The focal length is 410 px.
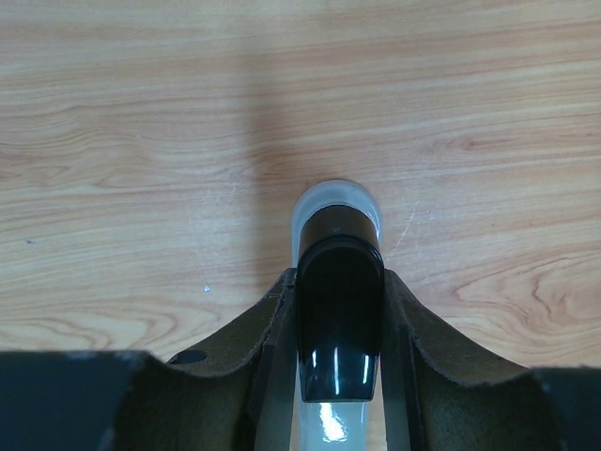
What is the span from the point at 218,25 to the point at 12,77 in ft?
0.239

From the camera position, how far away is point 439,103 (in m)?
0.156

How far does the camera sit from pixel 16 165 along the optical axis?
160mm

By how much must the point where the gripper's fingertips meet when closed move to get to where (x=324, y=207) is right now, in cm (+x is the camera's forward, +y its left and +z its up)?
(0.5, 0.6, 2.6)

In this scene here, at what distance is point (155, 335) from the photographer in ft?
0.602

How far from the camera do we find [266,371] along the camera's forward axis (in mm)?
66

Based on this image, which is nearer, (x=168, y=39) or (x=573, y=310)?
(x=168, y=39)

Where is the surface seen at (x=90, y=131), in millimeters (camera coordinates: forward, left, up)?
(157, 76, 35)

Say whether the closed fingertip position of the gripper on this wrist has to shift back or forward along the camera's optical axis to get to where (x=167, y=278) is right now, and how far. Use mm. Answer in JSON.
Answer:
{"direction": "forward", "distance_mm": 27}

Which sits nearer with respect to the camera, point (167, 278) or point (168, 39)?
point (168, 39)

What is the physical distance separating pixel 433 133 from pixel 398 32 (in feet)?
0.133

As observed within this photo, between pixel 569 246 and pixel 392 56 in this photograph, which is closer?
pixel 392 56

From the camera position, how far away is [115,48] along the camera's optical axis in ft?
0.488

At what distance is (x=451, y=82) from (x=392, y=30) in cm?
3.0

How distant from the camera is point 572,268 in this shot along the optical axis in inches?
7.06

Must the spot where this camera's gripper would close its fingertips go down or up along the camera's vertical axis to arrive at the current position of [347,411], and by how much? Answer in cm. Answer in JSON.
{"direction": "down", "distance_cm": 4.5}

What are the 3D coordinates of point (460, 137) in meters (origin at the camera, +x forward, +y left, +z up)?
(0.160, -0.066, 0.036)

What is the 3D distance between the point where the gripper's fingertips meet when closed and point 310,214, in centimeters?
2.6

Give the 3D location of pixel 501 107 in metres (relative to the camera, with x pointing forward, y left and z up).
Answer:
(0.157, -0.082, 0.048)

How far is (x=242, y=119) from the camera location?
0.157 metres

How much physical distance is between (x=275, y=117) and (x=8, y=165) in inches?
3.90

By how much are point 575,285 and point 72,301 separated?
0.226 metres

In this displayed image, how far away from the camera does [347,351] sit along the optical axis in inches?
4.94

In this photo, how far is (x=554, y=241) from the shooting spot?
17.5 cm

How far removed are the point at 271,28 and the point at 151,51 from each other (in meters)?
0.043
